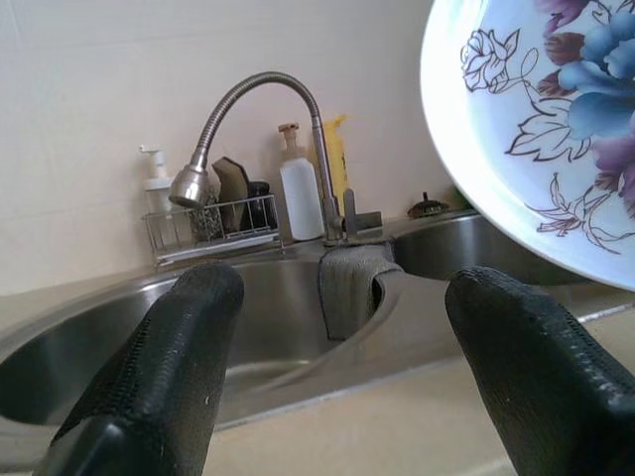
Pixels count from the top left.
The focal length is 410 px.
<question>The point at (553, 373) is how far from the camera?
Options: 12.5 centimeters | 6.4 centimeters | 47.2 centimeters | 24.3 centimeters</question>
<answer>6.4 centimeters</answer>
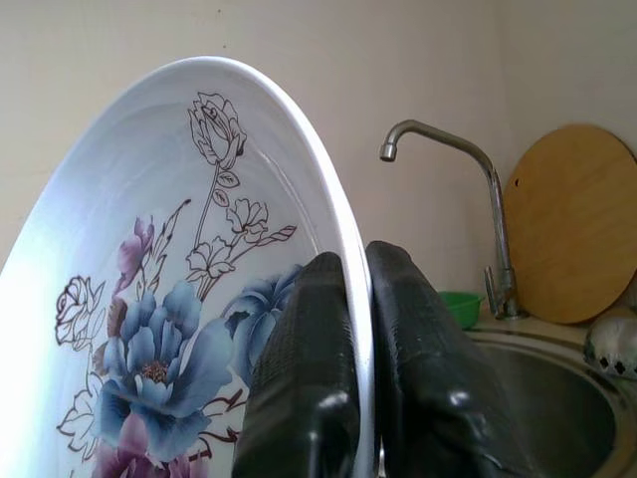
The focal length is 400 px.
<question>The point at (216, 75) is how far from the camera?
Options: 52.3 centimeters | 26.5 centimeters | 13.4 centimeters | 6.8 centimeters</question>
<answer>13.4 centimeters</answer>
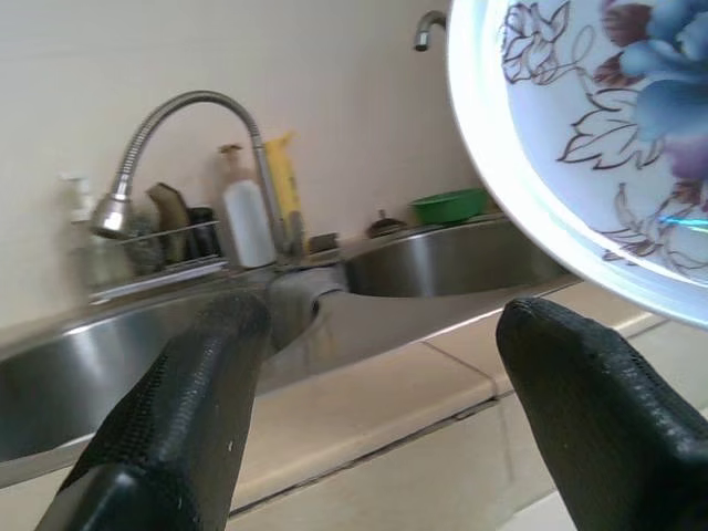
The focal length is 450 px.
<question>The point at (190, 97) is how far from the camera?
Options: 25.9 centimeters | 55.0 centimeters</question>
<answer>55.0 centimeters</answer>
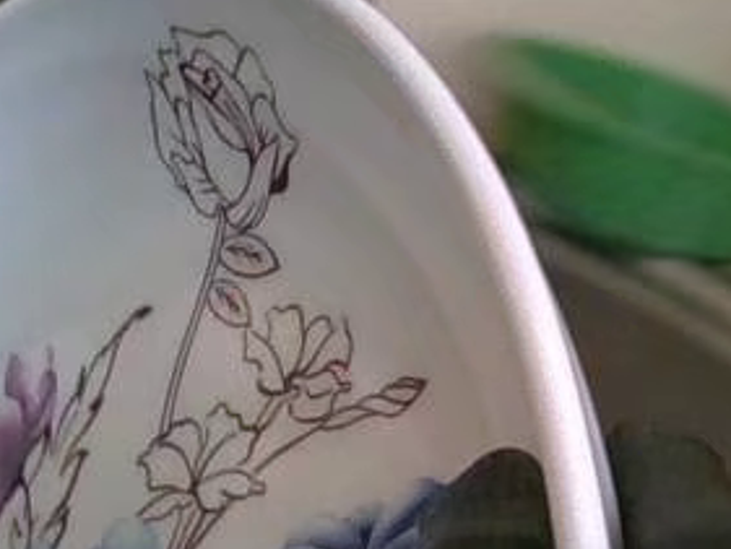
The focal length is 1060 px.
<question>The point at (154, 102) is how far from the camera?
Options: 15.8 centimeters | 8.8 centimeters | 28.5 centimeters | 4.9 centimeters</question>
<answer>15.8 centimeters</answer>
